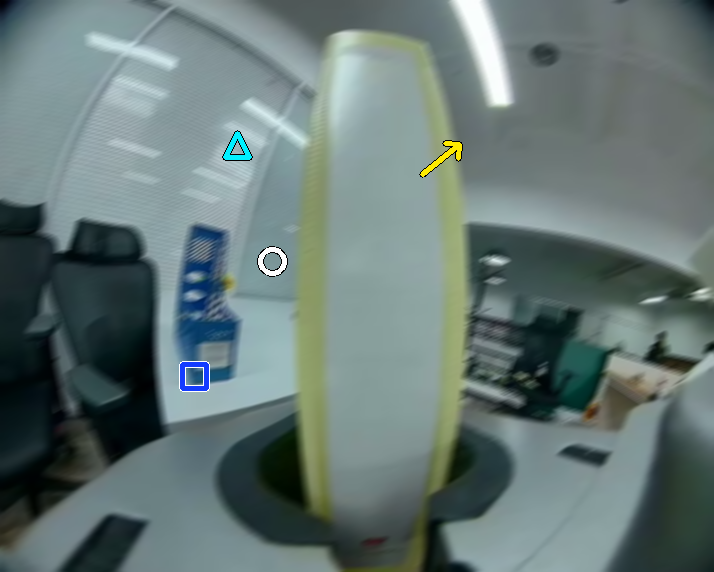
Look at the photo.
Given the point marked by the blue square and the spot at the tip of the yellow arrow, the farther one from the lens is the spot at the tip of the yellow arrow.
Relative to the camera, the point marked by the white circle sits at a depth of 133cm.
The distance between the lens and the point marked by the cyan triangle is 98cm.
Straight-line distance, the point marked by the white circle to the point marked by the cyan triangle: 78cm.
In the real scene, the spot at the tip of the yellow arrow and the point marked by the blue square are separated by 382cm, point to point.
